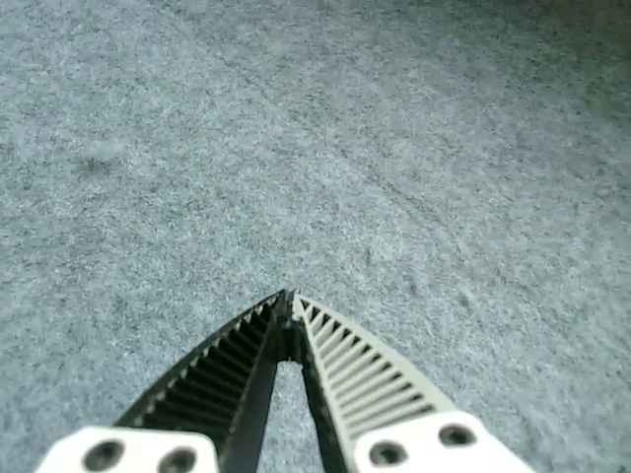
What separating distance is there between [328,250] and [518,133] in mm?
141

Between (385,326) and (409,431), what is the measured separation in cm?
12.9

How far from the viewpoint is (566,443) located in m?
0.19

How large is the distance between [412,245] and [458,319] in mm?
42

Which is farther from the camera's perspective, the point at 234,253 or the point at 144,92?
the point at 144,92

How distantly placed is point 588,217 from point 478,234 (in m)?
0.06

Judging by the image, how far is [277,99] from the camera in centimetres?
26.5

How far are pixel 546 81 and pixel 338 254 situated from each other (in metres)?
0.19

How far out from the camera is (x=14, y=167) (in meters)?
0.23

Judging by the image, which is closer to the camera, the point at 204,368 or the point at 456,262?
the point at 204,368

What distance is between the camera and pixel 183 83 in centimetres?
26.5

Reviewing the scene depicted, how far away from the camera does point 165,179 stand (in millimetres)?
232

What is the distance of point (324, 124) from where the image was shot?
0.26m

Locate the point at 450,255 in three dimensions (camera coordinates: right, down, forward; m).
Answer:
(0.068, 0.010, 0.224)

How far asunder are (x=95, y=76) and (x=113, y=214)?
0.10 meters

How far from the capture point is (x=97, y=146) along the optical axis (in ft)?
0.78

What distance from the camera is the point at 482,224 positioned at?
234 millimetres

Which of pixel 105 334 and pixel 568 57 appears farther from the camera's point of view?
pixel 568 57

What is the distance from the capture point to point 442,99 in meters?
0.28

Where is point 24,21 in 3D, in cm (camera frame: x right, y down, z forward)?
(-18.4, -13.6, 28.0)

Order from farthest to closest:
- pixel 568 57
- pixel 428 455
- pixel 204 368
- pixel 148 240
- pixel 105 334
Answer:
pixel 568 57, pixel 148 240, pixel 105 334, pixel 204 368, pixel 428 455

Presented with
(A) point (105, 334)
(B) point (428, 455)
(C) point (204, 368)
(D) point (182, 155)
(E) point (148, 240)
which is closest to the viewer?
(B) point (428, 455)

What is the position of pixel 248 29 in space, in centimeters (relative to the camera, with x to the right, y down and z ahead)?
(-4.3, -13.5, 29.2)
